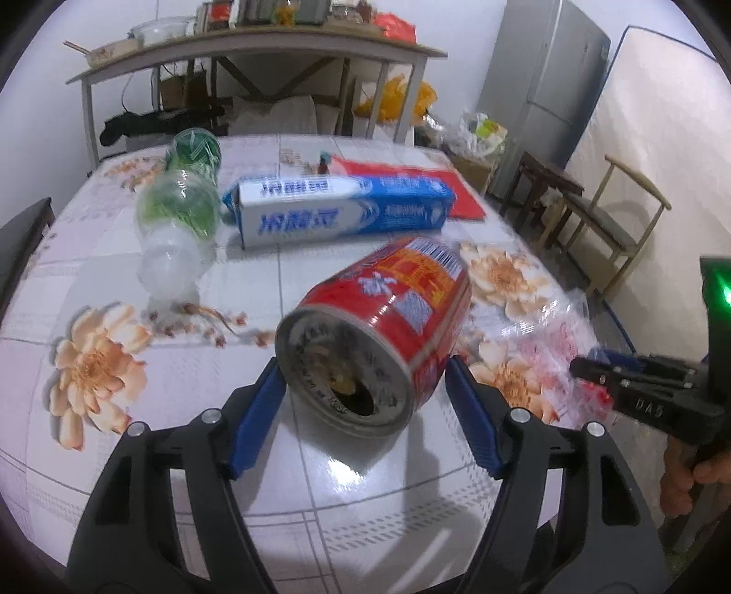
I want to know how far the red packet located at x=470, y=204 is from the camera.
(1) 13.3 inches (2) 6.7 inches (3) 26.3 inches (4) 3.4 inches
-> (1) 13.3 inches
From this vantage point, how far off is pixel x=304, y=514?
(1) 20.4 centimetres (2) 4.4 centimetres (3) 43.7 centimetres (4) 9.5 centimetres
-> (4) 9.5 centimetres
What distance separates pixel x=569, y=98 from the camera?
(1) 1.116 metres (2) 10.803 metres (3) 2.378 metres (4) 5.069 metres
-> (1) 1.116 metres
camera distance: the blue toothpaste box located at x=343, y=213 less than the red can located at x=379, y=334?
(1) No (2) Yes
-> (1) No
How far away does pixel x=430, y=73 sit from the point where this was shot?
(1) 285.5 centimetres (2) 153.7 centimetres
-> (2) 153.7 centimetres
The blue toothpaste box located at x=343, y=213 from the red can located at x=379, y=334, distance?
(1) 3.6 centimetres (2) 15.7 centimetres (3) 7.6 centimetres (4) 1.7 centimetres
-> (2) 15.7 centimetres
